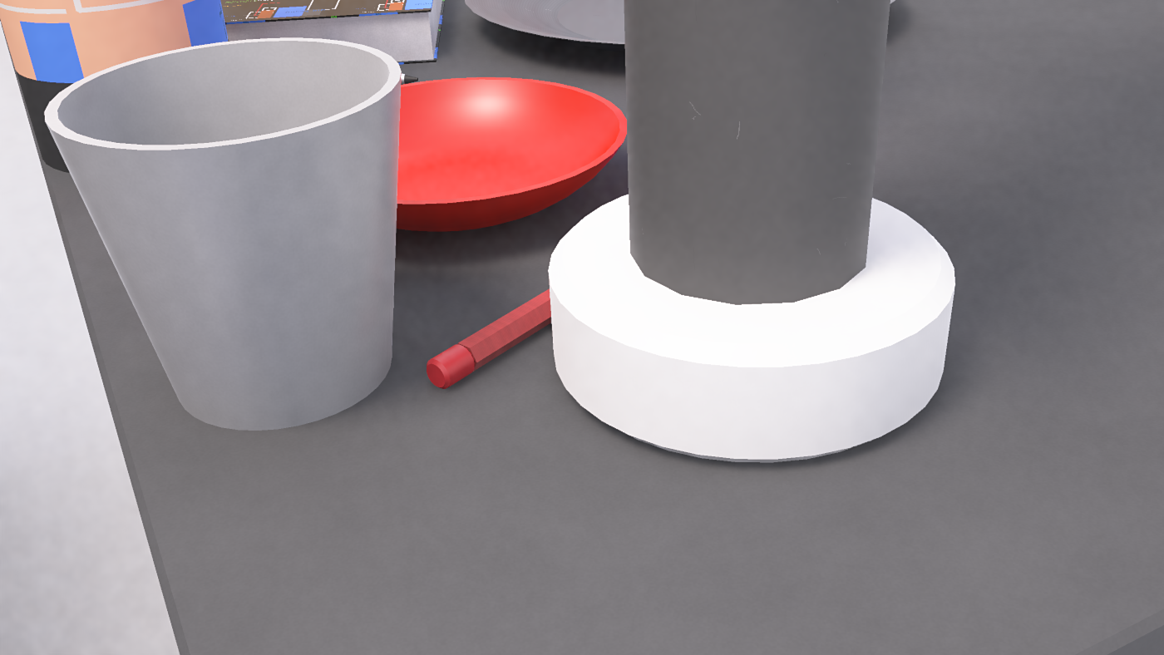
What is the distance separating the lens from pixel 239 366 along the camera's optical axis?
0.295 m

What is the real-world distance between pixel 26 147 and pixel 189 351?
128.59 inches

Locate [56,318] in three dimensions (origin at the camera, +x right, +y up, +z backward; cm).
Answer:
(-106.1, 1.8, -229.8)

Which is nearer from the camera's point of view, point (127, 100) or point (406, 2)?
point (127, 100)

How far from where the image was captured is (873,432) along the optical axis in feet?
0.939

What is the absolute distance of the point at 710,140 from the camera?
0.880 ft

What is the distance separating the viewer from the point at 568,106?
46.7 cm

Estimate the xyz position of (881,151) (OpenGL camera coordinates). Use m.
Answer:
(0.122, 0.072, -0.464)

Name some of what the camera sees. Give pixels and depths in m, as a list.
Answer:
- bowl (497,149): 0.471 m

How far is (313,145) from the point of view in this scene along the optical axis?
266mm

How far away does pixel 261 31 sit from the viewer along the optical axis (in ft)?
1.919

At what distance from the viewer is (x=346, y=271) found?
292 millimetres

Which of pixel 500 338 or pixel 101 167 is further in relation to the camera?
pixel 500 338

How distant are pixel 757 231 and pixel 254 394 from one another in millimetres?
138

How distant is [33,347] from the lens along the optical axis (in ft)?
7.225

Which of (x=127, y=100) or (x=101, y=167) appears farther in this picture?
(x=127, y=100)

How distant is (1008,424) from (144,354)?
251 millimetres
